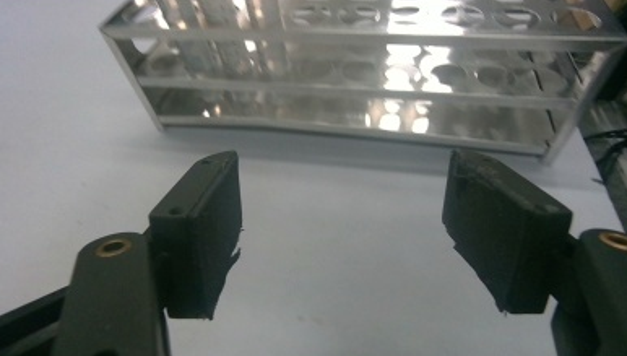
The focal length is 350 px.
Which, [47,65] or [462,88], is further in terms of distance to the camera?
[47,65]

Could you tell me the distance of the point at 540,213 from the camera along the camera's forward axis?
0.069 meters

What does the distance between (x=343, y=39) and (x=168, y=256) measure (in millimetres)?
127

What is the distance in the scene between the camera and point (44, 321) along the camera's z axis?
0.063 meters

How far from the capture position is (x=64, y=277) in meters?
0.173

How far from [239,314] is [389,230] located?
0.261 feet

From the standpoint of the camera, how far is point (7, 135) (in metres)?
0.251

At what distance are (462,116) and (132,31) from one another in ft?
0.582

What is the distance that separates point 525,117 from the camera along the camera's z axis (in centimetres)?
17.7

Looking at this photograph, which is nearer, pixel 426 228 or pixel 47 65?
pixel 426 228

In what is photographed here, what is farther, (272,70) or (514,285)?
(272,70)

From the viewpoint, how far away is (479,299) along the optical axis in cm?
14.7

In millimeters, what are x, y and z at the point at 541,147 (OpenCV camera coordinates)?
(120, -16, 183)

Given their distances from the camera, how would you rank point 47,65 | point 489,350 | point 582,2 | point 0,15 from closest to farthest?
point 489,350 → point 582,2 → point 47,65 → point 0,15

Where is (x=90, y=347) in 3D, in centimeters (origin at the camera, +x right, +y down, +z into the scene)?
(-3.1, 2.3, 4.9)

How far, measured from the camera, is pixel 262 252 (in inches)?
6.78

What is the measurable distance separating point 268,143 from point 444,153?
105 mm

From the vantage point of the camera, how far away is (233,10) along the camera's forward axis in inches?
6.87

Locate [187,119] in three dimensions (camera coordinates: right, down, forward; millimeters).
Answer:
(-80, -37, 227)

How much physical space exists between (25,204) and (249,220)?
0.452ft

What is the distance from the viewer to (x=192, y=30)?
17.3cm

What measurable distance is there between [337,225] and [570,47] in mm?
127

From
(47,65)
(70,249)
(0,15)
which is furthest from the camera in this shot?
(0,15)
